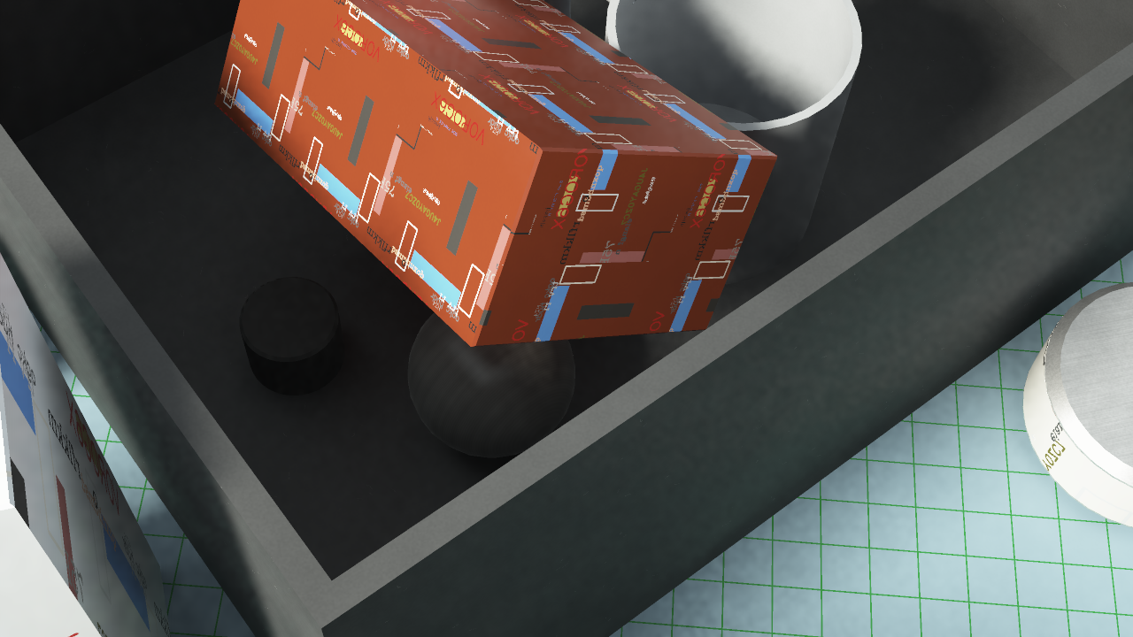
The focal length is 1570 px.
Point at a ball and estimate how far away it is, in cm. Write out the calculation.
Position in the image: (489, 390)
Opposite edges: (408, 375), (568, 407)
Size in the image = √((568 − 408)² + (407 − 375)²) = 163 px
Actual size ≈ 5.4 cm
Depth = focal length × actual size / size in the image = 1570 × 5.4 / 163 = 52.0 cm
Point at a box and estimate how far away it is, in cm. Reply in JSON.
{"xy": [500, 161], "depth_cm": 41.5}
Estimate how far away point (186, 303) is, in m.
0.573
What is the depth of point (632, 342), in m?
0.572
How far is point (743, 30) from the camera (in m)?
0.583
